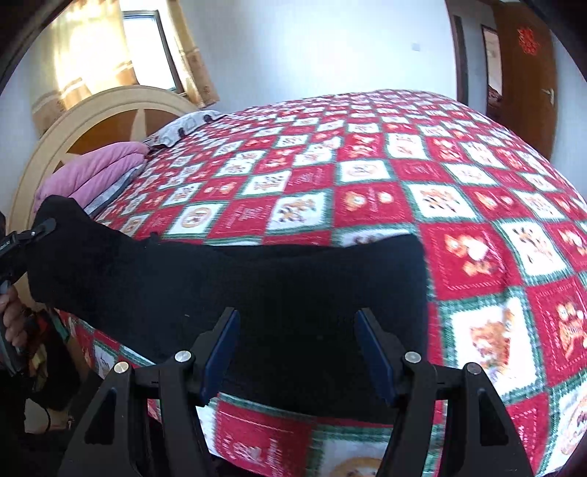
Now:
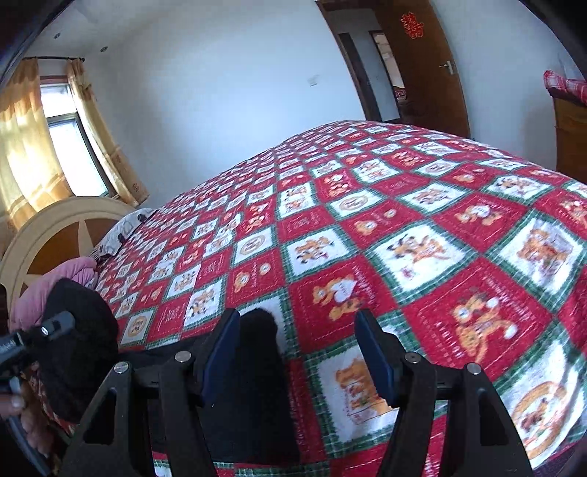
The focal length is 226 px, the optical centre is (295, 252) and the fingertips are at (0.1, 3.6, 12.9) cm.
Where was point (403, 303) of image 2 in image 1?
[527, 283]
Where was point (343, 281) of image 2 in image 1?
[475, 241]
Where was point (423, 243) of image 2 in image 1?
[539, 240]
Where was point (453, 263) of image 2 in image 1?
[558, 269]
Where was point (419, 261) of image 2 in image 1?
[537, 253]
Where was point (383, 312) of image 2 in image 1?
[514, 284]
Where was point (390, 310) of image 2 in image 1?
[519, 285]
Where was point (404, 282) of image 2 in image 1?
[527, 265]
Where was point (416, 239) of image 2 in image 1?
[534, 233]
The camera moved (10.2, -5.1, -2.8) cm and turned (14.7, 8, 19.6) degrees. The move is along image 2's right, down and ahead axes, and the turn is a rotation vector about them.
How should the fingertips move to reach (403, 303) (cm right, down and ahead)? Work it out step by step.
Same point in image 1: (527, 283)
Lens distortion: too large to triangulate
Depth by eye: about 17.3 cm
Right of the camera: about 9.2 cm
Down from the camera: about 4.3 cm
Offset = (right, down, depth) - fingertips = (9.2, 4.3, 17.3) - (0.1, 3.6, 12.9) = (9.1, 0.7, 4.4) cm
Between the fingers? no
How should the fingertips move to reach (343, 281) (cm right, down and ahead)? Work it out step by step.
Same point in image 1: (475, 241)
Lens distortion: too large to triangulate
Depth by eye: about 23.2 cm
Right of the camera: about 5.1 cm
Down from the camera: about 3.1 cm
Offset = (right, down, depth) - fingertips = (5.1, 3.1, 23.2) - (0.1, 3.6, 12.9) = (5.0, -0.5, 10.3) cm
Between the fingers? no
